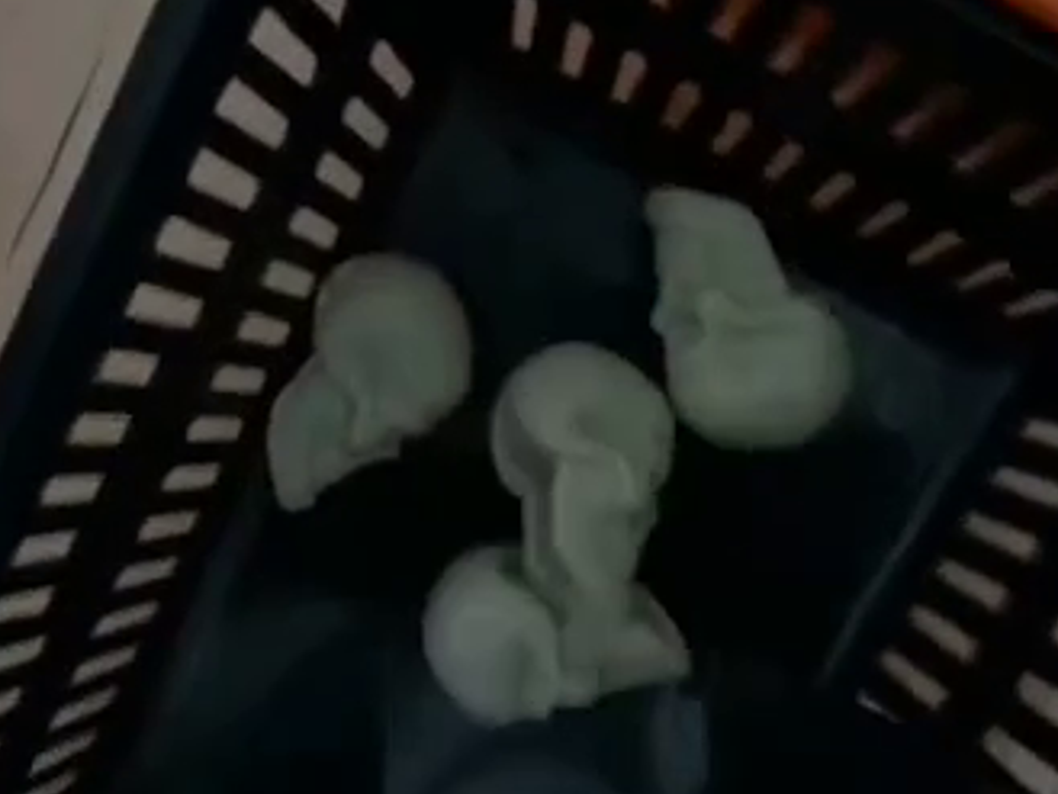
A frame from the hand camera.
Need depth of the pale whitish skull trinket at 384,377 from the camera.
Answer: 0.125 m
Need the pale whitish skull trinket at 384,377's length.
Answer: 0.028 m
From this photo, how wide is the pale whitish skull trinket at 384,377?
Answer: 0.017 m
